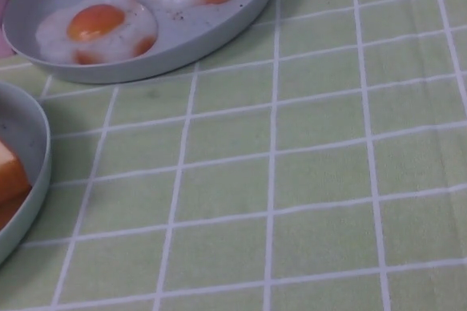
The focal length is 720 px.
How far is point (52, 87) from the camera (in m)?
0.450
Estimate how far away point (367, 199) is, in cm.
32.5
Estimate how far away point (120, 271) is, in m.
0.328
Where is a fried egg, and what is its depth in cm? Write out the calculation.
Location: (98, 31)
Edge pixels: (36, 38), (155, 22)
Apparent span = sqrt((155 - 36)^2 + (38 - 22)^2) = 120 px
Real span: about 8.2 cm
Distance = focal length * real span / apparent span = 720 * 8.2 / 120 = 49.2 cm
